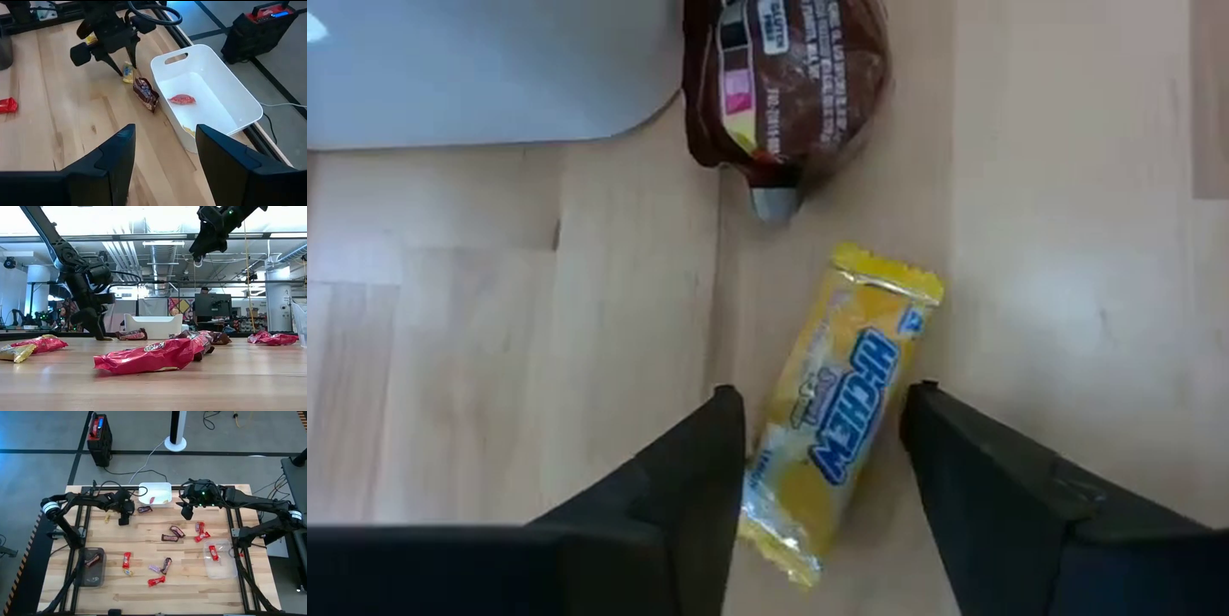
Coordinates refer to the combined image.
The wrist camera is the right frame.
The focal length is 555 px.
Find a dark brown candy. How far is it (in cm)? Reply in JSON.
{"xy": [784, 77], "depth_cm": 9.4}
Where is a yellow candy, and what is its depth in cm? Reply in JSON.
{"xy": [852, 370], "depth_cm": 10.1}
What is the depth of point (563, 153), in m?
0.127
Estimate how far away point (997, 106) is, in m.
0.108
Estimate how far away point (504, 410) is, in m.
0.125
